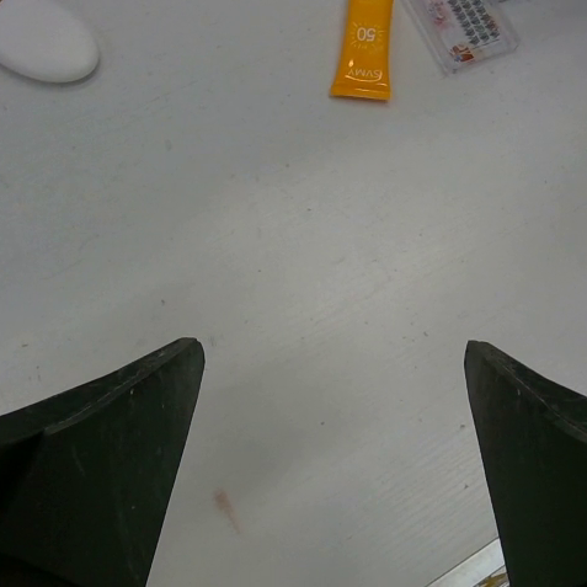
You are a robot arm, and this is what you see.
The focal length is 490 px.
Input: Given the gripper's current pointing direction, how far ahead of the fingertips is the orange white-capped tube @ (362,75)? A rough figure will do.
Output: 0.28 m along the approach axis.
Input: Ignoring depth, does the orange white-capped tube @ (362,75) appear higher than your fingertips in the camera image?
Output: Yes.
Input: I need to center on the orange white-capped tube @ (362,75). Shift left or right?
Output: I'm going with right.
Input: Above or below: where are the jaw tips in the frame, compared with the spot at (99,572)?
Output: In the frame, the jaw tips are above the spot at (99,572).
